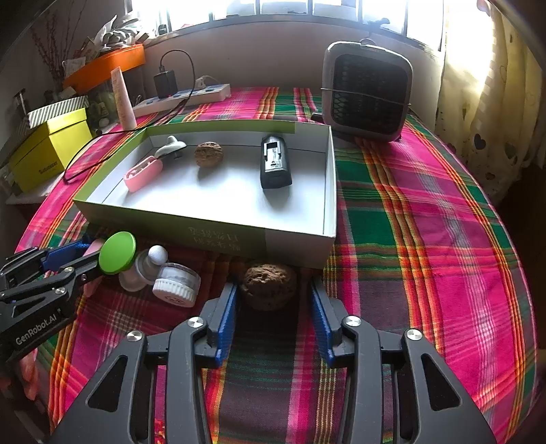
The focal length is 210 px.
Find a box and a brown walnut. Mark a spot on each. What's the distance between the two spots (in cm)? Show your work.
Box: pixel (205, 225), depth ≈ 11.8 cm
Brown walnut: pixel (268, 285), depth ≈ 10.5 cm
Difference across the image ≈ 4.8 cm
Depth difference = 11.8 − 10.5 = 1.3 cm
Distance = √(difference across the image² + depth difference²) = √(4.8² + 1.3²) = 5.0 cm
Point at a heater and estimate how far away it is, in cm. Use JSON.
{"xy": [367, 90], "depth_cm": 19.4}
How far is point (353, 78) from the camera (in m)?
0.189
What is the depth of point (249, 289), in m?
0.107
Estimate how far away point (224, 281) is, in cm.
13.0
